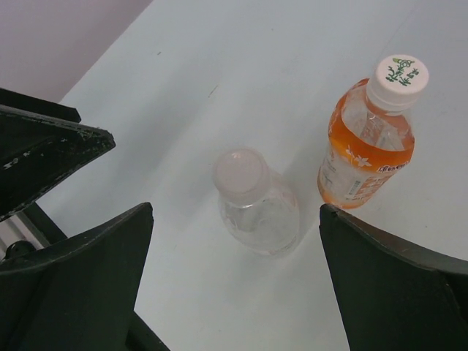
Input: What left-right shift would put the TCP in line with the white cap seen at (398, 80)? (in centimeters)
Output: Right 9.4 cm.
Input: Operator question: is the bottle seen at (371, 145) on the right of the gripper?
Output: Yes.
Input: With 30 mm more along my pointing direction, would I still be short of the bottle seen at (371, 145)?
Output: Yes.
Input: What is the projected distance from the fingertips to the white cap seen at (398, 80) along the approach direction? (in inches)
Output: About 2.5 in.
